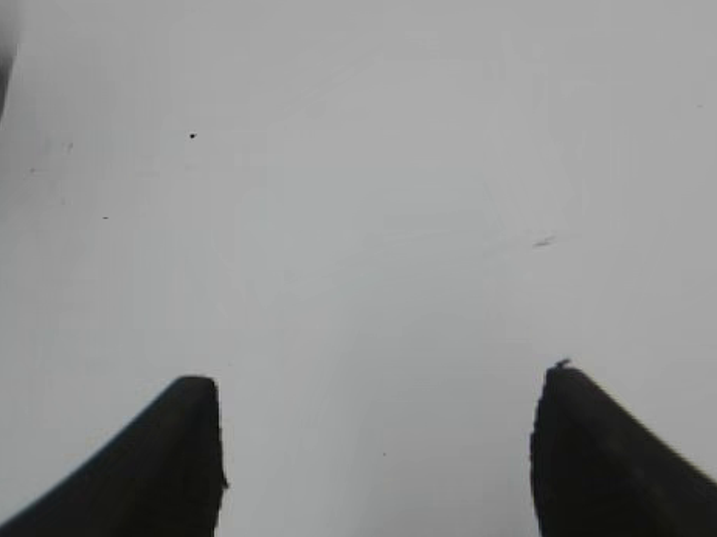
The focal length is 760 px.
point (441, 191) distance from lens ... 42.3 cm
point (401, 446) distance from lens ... 34.3 cm
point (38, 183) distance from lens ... 44.0 cm
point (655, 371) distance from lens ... 35.7 cm
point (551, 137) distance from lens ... 44.1 cm
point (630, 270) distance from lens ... 38.8 cm
